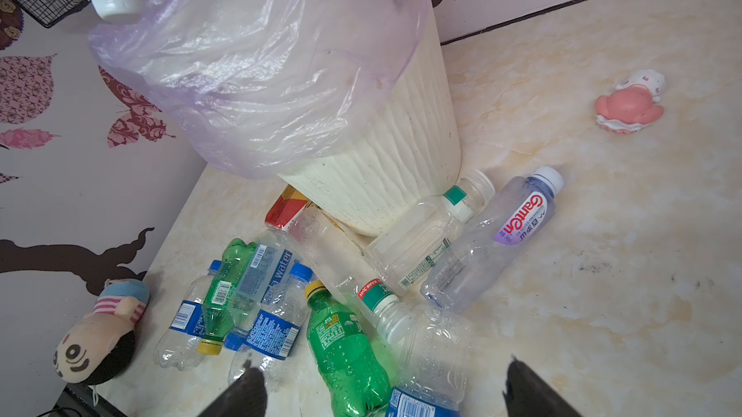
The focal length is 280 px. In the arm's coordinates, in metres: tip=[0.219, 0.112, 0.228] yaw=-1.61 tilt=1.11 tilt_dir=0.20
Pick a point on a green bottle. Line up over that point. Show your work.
Green bottle: pixel (353, 374)
Where the gripper would land: (488, 408)
Error right in the picture ~ -0.117 m
Error up in the picture ~ 0.025 m
Picture right, in the arm's axes = (cos(yaw), sin(yaw)) = (cos(-1.61), sin(-1.61)) = (-0.039, -0.999)
Picture up, in the arm's axes = (-sin(yaw), cos(yaw)) = (0.999, -0.039)
Move = error right * picture right + error up * picture up = -0.117 * (-0.039, -0.999) + 0.025 * (0.999, -0.039) = (0.030, 0.116) m
Target = tip + move = (0.219, 0.112) + (0.030, 0.116) = (0.249, 0.228) m
Distance to move = sqrt(0.030**2 + 0.116**2) = 0.120 m
Lined up before the move (within 0.02 m)? 0.120 >= 0.02, so no
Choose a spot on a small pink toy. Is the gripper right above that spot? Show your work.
Small pink toy: pixel (625, 109)
Where the gripper would land: (488, 408)
Error right in the picture ~ 0.197 m
Error up in the picture ~ 0.254 m
Picture right, in the arm's axes = (cos(yaw), sin(yaw)) = (cos(-1.61), sin(-1.61)) = (-0.039, -0.999)
Picture up, in the arm's axes = (-sin(yaw), cos(yaw)) = (0.999, -0.039)
Move = error right * picture right + error up * picture up = 0.197 * (-0.039, -0.999) + 0.254 * (0.999, -0.039) = (0.246, -0.207) m
Target = tip + move = (0.219, 0.112) + (0.246, -0.207) = (0.465, -0.095) m
Distance to move = sqrt(0.246**2 + (-0.207)**2) = 0.322 m
Lined up (within 0.02 m)? 0.322 >= 0.02, so no
